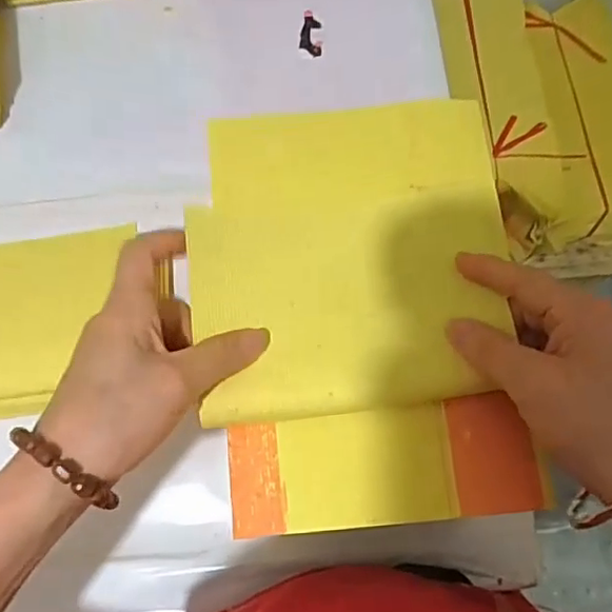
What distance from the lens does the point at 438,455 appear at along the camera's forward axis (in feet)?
1.015

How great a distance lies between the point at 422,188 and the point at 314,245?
6.8 cm

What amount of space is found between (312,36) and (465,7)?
0.655 meters

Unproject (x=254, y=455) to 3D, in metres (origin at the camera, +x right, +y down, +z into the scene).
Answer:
(-0.026, 0.074, 0.312)

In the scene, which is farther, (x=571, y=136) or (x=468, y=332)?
(x=571, y=136)

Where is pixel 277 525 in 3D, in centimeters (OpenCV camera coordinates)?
(-1.4, 10.5, 30.2)

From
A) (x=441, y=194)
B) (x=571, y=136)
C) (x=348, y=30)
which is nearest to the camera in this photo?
(x=441, y=194)

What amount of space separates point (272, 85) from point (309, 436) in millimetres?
348

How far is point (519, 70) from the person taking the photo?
107.7 centimetres

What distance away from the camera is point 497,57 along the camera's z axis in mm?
1079

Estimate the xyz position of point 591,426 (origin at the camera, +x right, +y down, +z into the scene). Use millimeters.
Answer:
(119, 50, 264)

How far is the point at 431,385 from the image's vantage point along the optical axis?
0.982 ft

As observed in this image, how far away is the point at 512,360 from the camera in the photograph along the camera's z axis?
283mm

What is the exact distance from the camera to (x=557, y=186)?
103.1 cm

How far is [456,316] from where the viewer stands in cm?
31.5

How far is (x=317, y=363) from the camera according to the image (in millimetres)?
308

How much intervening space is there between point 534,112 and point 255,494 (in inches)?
37.30

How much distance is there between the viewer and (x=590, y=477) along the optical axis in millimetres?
263

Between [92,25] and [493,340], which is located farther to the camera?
[92,25]

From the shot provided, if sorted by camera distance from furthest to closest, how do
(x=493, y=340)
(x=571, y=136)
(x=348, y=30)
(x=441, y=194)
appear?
(x=571, y=136) → (x=348, y=30) → (x=441, y=194) → (x=493, y=340)

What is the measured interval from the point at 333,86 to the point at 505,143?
1.923ft

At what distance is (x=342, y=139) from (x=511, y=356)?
0.162m

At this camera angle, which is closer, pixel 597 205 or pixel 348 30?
pixel 348 30
